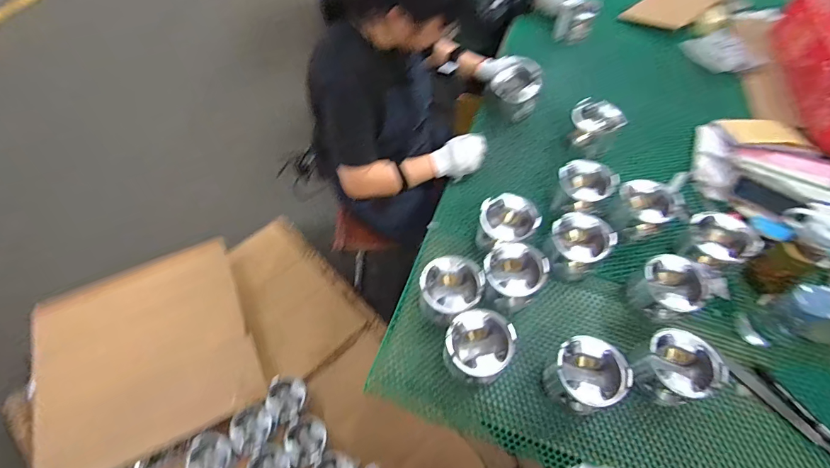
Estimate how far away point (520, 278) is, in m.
0.743
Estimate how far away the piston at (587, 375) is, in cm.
69.2
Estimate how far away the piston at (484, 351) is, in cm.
71.3
